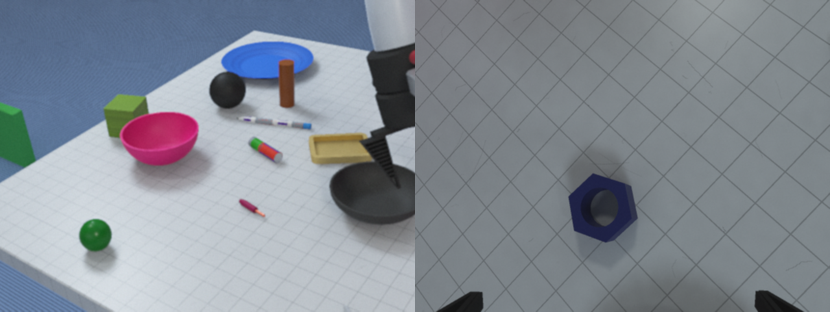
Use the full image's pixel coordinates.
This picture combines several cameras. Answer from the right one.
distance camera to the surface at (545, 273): 24.6 cm
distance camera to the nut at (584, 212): 23.2 cm
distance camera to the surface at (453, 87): 28.9 cm
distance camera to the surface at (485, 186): 26.8 cm
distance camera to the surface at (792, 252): 21.3 cm
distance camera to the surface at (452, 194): 27.3 cm
